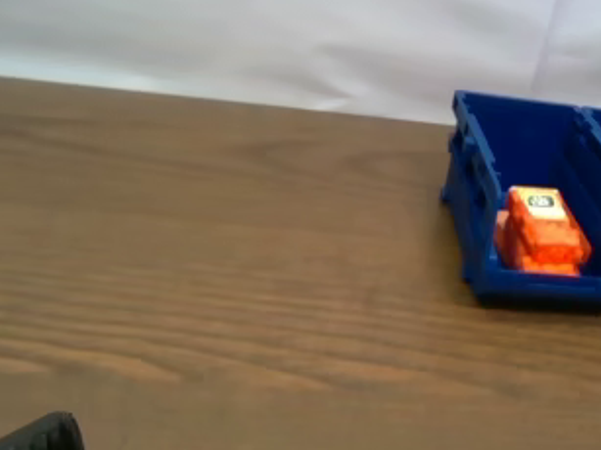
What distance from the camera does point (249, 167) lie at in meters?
0.50

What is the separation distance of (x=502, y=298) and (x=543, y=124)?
0.493 ft

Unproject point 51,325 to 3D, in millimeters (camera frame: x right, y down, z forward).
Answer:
(-127, 52, 346)

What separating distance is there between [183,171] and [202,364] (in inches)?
7.86

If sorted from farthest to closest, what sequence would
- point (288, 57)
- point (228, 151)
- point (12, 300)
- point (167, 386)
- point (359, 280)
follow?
point (288, 57), point (228, 151), point (359, 280), point (12, 300), point (167, 386)

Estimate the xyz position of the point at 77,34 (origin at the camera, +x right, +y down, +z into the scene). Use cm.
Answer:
(-18.8, -16.3, 56.8)

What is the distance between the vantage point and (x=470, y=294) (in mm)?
388

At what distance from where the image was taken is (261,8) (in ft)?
1.78

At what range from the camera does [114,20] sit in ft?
1.83

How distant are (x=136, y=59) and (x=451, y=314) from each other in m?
0.37

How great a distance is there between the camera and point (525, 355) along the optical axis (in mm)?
346

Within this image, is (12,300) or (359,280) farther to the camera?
(359,280)

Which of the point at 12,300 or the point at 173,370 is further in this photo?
the point at 12,300

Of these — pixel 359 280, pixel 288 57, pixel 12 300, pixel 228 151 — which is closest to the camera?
pixel 12 300

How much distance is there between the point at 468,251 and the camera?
0.39 m

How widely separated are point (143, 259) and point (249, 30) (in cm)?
25.1

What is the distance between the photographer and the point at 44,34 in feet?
1.87

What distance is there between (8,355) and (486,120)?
0.34 metres

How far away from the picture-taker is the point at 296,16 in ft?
1.78

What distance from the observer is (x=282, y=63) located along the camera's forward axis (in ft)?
1.86

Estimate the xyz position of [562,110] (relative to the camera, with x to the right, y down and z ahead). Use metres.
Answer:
(0.193, -0.084, 0.447)

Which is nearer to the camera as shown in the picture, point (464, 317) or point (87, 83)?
point (464, 317)

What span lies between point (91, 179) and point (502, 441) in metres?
0.33
